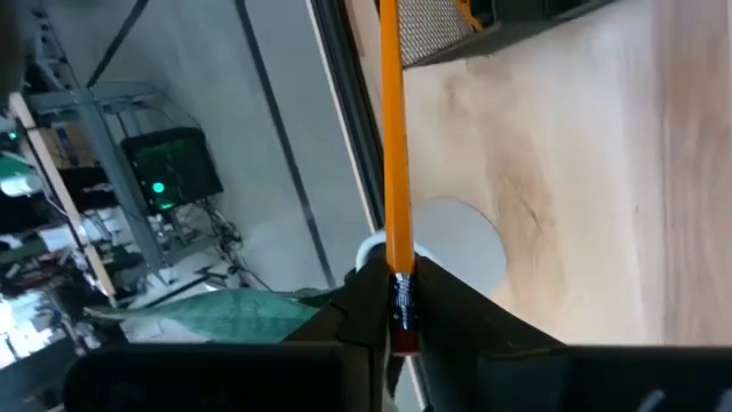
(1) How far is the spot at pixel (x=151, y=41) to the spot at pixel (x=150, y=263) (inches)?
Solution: 60 in
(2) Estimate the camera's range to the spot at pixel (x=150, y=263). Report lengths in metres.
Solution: 2.54 m
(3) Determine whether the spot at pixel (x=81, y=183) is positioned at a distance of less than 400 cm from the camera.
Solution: yes
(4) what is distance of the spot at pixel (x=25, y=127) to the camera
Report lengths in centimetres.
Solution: 202 cm
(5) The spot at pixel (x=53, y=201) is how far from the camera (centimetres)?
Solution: 216 cm
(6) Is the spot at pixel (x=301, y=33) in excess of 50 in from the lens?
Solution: yes
